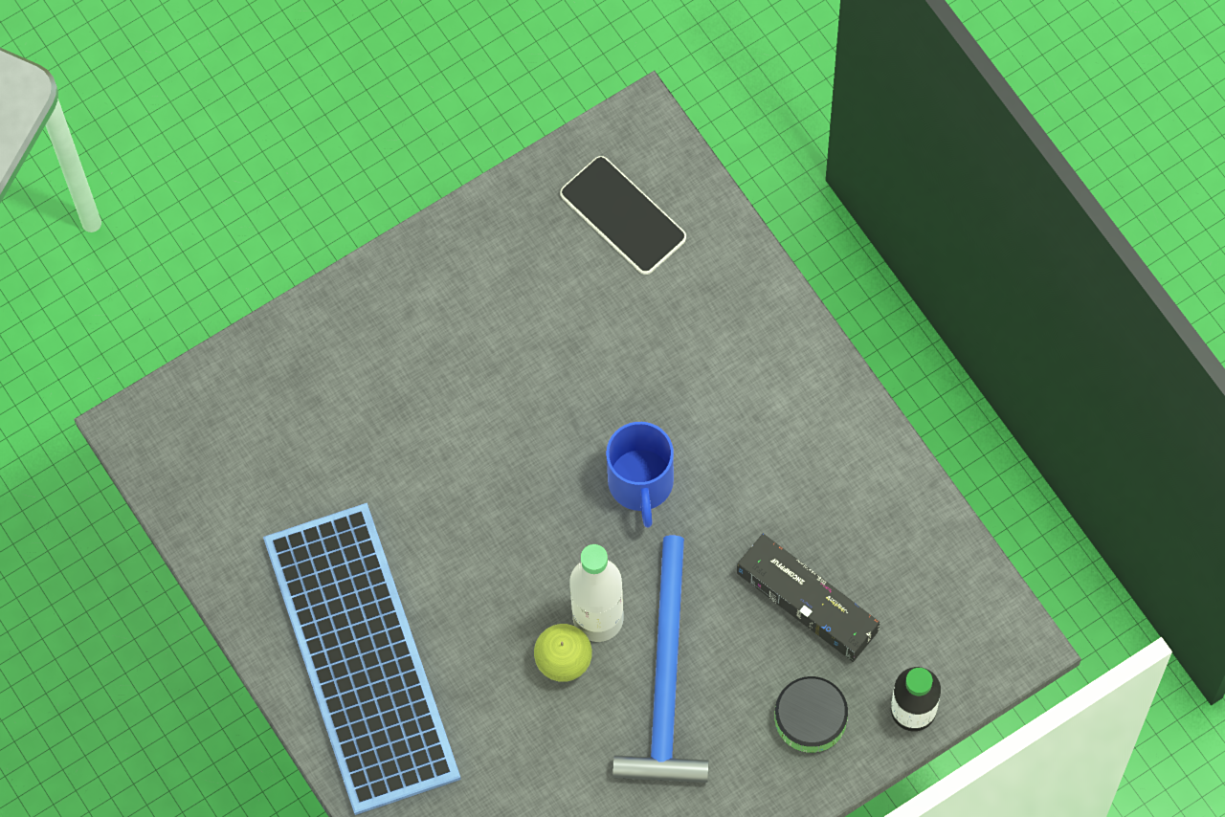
Give the depth of the spot at (27,205) relative to the camera.

571 cm

The mug near (640,467) is how far from the spot at (685,760)?

37 cm

In the actual world, the bottle near (596,595) is how far from the keyboard near (362,659)?

32 cm

Report the depth value at the mug near (640,467).

477 cm

